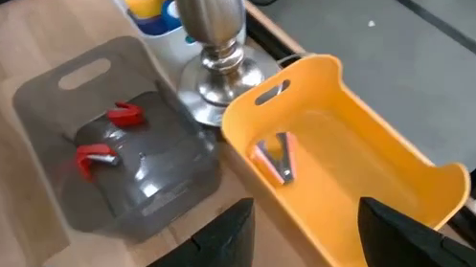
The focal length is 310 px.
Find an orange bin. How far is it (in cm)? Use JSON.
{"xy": [357, 161], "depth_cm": 34.8}
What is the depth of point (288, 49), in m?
0.414
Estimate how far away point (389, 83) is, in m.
1.466
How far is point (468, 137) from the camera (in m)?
1.319
